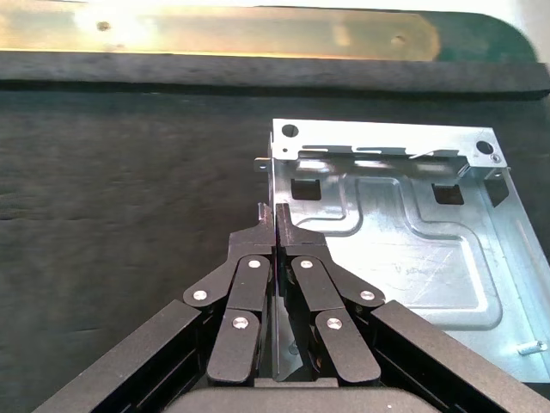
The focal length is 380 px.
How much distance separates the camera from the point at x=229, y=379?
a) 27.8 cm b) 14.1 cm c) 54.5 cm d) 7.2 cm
d) 7.2 cm

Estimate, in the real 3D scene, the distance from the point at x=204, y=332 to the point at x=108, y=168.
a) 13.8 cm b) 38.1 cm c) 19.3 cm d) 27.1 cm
a) 13.8 cm

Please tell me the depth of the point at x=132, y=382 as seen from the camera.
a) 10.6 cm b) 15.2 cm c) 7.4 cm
c) 7.4 cm

